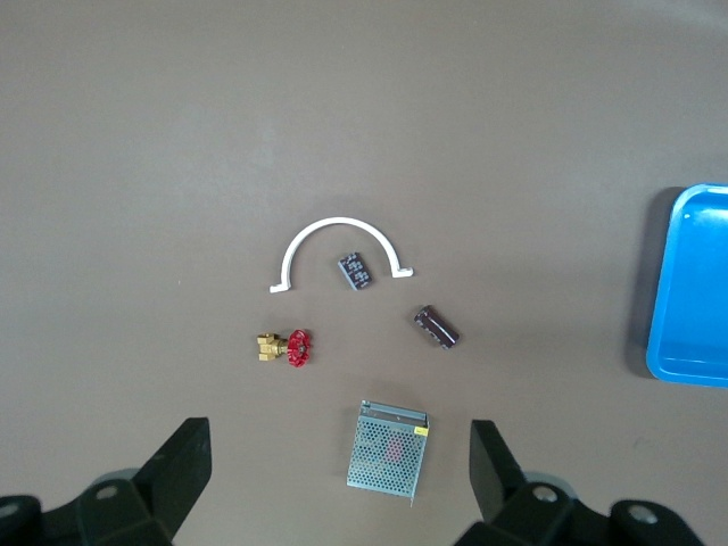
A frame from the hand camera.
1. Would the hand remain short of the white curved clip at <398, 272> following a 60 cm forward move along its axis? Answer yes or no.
no
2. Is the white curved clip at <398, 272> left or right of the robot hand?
right
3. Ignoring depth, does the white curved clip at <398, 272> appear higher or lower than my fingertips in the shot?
higher
